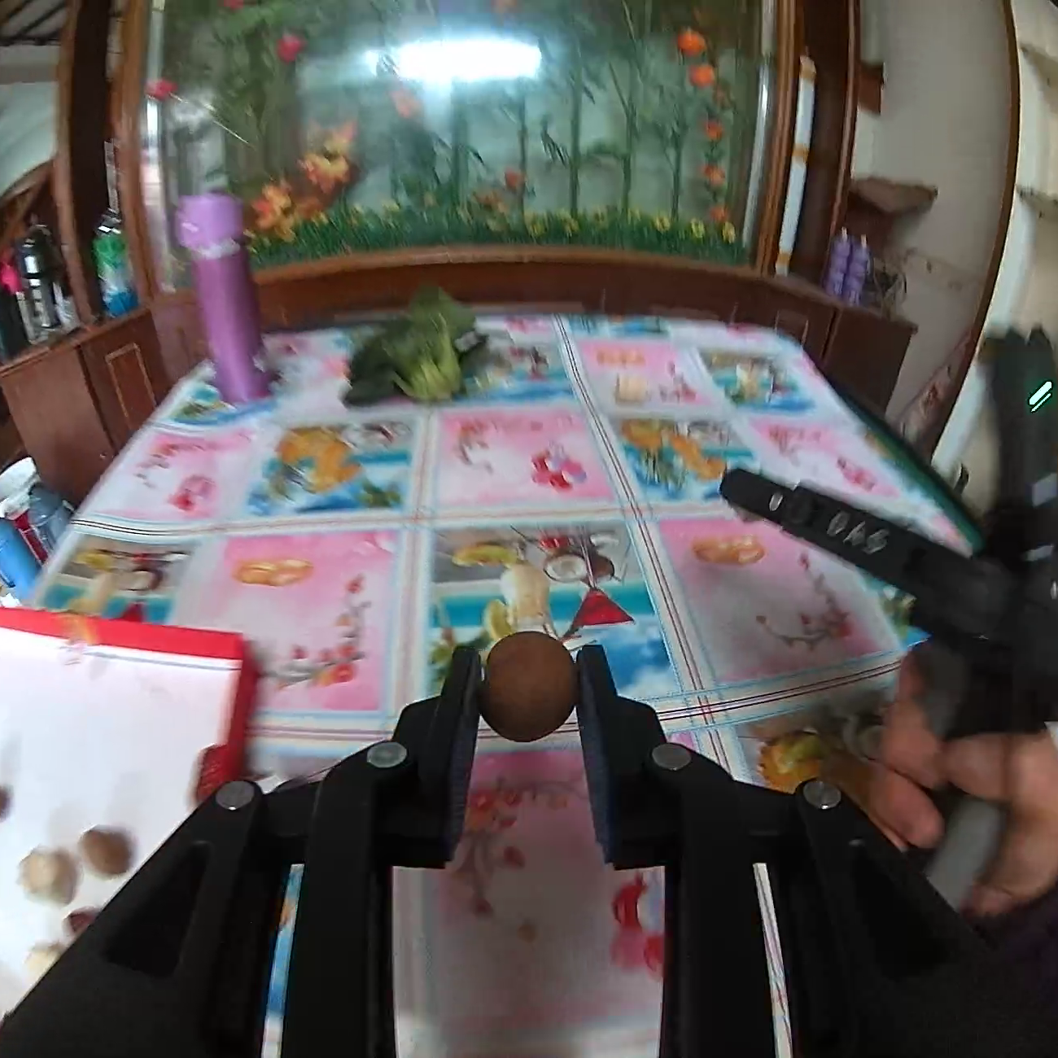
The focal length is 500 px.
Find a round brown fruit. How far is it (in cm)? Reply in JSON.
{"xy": [527, 696], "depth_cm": 10.7}
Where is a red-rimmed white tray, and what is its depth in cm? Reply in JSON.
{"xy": [138, 747], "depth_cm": 17.6}
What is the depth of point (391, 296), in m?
1.14
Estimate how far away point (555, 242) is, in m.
1.17
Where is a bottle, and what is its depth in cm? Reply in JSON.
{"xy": [839, 255], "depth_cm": 111.2}
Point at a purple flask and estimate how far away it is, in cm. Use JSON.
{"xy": [211, 225], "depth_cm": 32.4}
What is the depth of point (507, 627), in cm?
25.9
